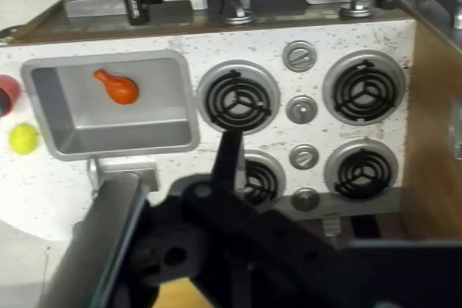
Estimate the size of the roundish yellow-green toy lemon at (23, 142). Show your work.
True size ≈ 4.8 cm
Endpoints: (23, 124), (23, 154)
Size in the image = 154 − 124 = 30 px
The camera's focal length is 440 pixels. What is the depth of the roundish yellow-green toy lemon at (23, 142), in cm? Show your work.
Depth = focal length × true size / size in the image = 440 × 4.8 / 30 = 70.4 cm
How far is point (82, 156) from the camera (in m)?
0.73
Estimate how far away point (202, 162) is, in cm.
75.1
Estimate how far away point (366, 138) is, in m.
0.77
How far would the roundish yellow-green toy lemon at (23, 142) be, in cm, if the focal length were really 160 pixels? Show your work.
Depth = focal length × true size / size in the image = 160 × 4.8 / 30 = 25.6 cm
